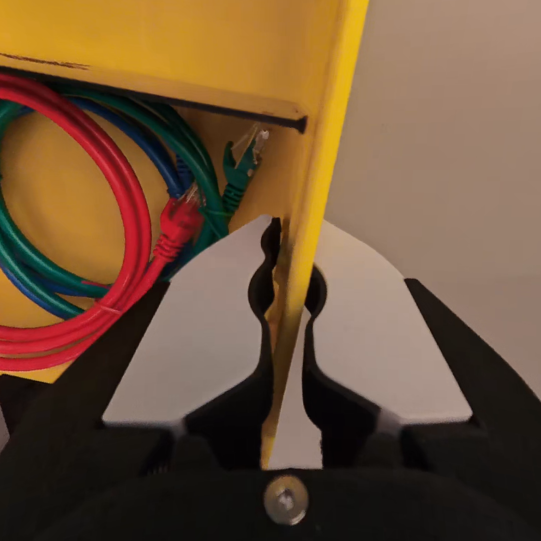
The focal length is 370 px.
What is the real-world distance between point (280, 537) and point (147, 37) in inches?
7.22

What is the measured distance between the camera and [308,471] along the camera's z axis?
0.184ft

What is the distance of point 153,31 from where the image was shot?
158mm

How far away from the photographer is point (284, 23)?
5.84 inches

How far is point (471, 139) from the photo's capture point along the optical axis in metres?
0.161

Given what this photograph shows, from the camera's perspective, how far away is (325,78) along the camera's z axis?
8.0 cm

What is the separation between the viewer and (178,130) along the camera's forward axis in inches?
6.11

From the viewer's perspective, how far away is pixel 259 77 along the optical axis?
0.519 ft

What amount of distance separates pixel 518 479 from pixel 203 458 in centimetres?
4.8

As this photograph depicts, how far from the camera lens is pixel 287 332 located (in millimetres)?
103

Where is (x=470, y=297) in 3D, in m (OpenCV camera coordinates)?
(0.110, 0.014, 0.198)

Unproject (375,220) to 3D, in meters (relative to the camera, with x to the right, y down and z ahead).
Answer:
(0.055, -0.027, 0.186)

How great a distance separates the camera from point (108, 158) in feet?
0.511

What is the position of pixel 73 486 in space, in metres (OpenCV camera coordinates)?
(-0.029, 0.032, 0.060)
